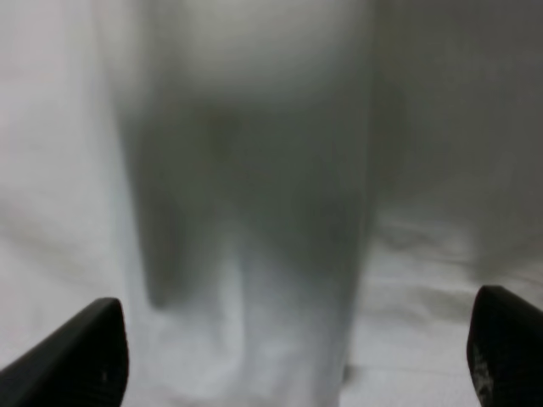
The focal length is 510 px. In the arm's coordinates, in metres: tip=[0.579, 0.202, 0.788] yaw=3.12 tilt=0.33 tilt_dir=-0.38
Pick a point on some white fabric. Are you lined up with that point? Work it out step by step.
White fabric: at (455, 148)
Going straight down, the gripper lands at: (290, 331)
Offset right in the image ≈ 0.033 m
Offset up in the image ≈ 0.047 m
Image right, in the arm's axes = (cos(yaw), sin(yaw)) = (cos(3.12), sin(3.12)) = (-1.000, 0.022)
Image up, in the arm's axes = (-sin(yaw), cos(yaw)) = (-0.022, -1.000)
Move = offset right * image right + offset up * image up = 0.033 * (-1.000, 0.022) + 0.047 * (-0.022, -1.000) = (-0.034, -0.046) m
Goal = tip + move = (0.579, 0.202) + (-0.034, -0.046) = (0.545, 0.156) m
Length of the move = sqrt((-0.034)^2 + (-0.046)^2) = 0.057 m
Lined up (within 0.02 m)? 0.057 >= 0.02, so no
